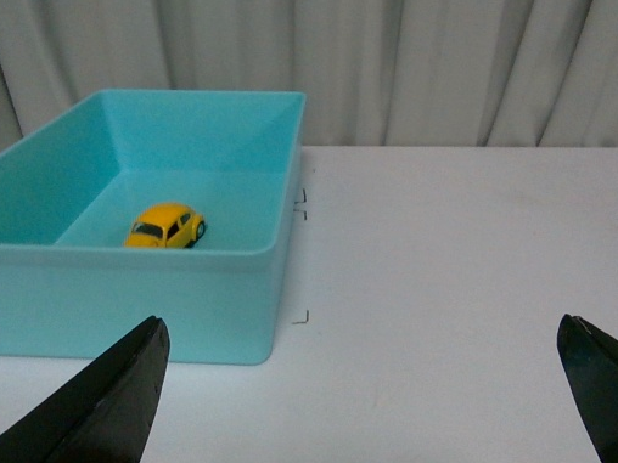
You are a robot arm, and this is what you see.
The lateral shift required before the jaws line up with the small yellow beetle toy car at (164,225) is 5 inches left.
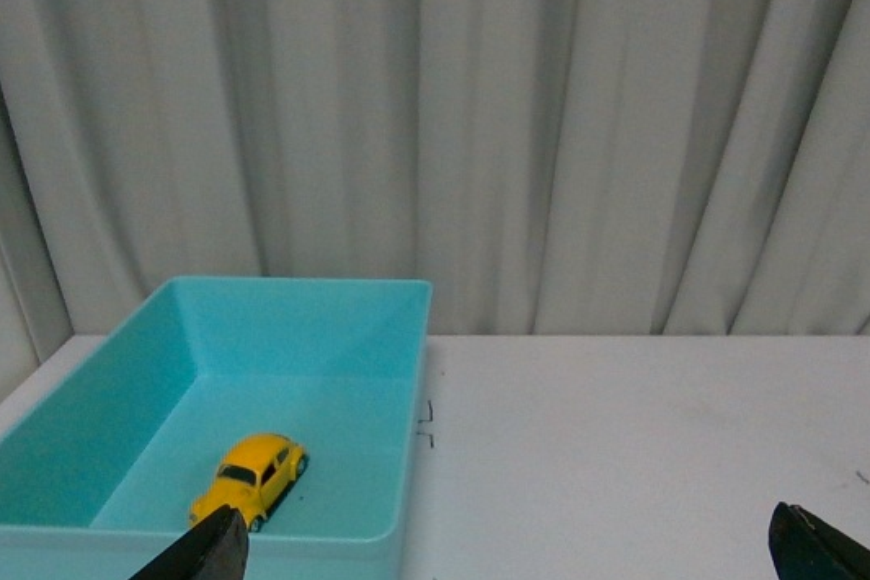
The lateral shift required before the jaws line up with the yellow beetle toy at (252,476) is 5 inches left.
